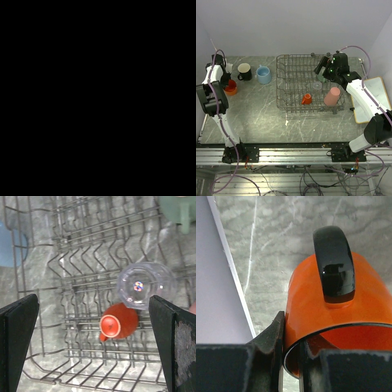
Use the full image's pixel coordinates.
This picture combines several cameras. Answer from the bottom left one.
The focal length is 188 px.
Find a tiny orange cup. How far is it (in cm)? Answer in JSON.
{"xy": [118, 325], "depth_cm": 30.4}
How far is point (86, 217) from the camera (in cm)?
41.0
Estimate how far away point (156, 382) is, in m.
0.342
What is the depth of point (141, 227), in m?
0.354
